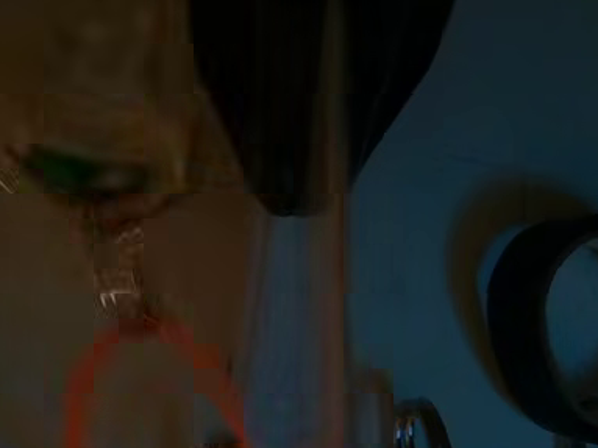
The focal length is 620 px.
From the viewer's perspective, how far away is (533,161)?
0.157m

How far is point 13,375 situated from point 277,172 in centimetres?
6.9

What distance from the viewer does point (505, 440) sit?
14.2cm

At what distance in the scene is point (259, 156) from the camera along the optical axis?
8.2cm

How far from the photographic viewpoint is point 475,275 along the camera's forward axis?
5.81 inches

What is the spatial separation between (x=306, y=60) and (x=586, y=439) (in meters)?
0.107

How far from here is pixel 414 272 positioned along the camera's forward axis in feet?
0.466

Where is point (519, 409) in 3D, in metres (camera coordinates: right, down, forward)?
(0.051, 0.043, 0.145)

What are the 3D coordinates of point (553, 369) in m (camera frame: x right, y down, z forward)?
(0.053, 0.031, 0.131)

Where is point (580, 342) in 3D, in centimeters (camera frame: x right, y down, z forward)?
(6.7, 2.9, 15.2)

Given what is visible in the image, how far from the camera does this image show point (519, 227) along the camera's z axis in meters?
0.154

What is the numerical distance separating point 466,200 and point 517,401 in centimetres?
4.8

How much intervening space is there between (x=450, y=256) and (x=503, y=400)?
0.036 m

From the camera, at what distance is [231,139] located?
8.2 centimetres

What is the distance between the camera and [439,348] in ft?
0.476

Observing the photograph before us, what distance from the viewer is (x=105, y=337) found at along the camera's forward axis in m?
0.113
